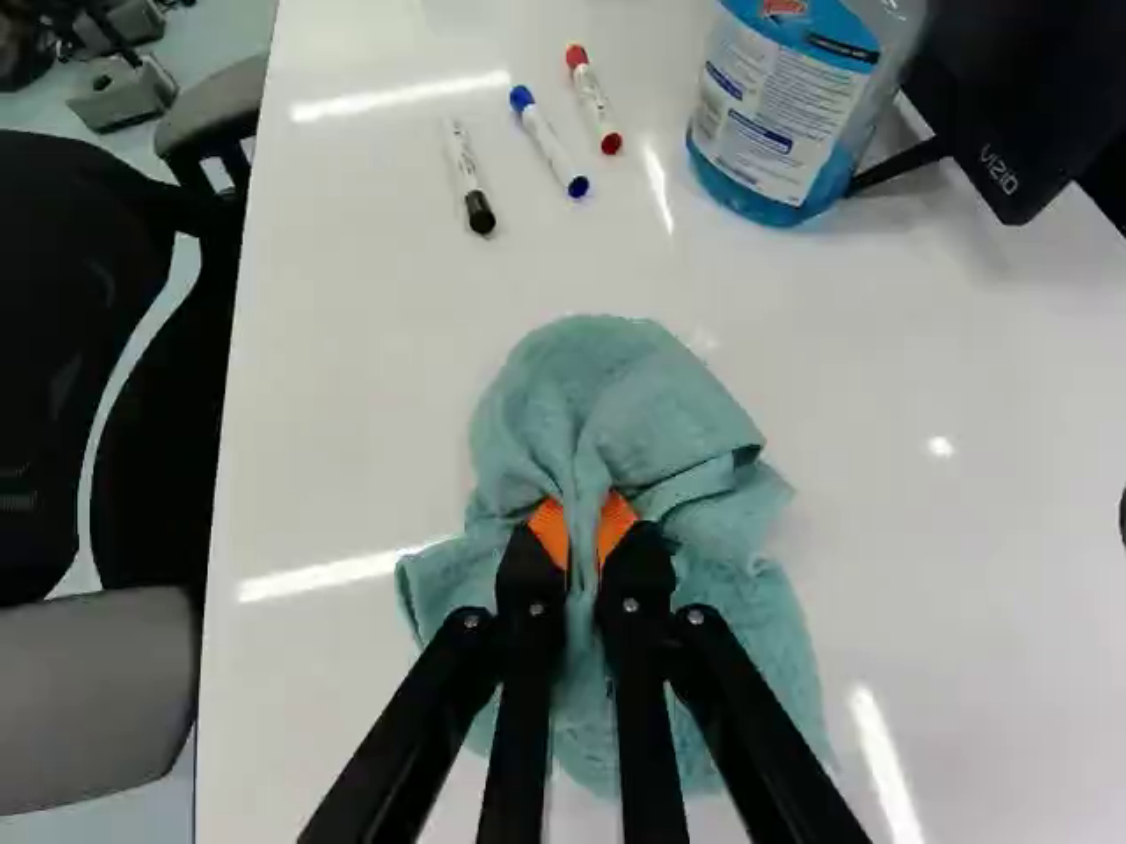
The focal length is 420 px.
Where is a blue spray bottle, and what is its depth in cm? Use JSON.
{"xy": [799, 78], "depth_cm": 20.6}
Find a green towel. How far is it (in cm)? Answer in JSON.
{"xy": [600, 403], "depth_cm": 17.9}
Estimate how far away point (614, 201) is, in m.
0.30
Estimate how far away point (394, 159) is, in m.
0.33
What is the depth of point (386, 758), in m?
0.09
